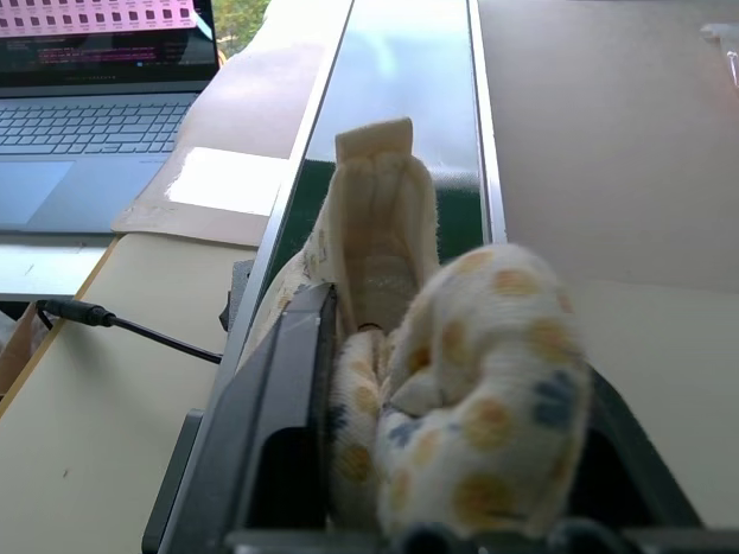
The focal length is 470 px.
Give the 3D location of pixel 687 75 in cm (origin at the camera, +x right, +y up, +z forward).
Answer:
(26.1, 16.6, 38.1)

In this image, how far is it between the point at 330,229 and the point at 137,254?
0.653ft

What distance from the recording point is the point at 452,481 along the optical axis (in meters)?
0.063

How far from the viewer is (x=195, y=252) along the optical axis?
26.1 cm

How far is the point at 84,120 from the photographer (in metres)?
0.468

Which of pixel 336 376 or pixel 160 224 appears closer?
pixel 336 376

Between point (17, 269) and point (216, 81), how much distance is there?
0.224 metres

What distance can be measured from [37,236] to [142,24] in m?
0.234

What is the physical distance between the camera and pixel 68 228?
35.8 cm

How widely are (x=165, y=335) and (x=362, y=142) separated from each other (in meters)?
0.165

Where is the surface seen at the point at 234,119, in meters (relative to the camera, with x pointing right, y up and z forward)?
(-0.105, 0.122, 0.359)

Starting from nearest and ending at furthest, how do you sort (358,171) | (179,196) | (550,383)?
(550,383) < (358,171) < (179,196)

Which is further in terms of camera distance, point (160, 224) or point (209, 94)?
point (209, 94)

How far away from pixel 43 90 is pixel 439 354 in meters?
0.586

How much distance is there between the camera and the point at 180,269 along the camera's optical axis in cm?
25.3

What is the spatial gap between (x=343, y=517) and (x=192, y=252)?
8.87 inches

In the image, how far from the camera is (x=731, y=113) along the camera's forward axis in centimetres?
34.2

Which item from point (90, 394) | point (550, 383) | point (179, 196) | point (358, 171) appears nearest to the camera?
point (550, 383)

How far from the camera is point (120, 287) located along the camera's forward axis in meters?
0.247

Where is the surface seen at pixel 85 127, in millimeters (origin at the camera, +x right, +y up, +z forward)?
(-284, 150, 461)

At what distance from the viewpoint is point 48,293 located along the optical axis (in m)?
0.309

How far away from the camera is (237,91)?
1.294ft

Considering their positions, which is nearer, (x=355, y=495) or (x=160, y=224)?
(x=355, y=495)
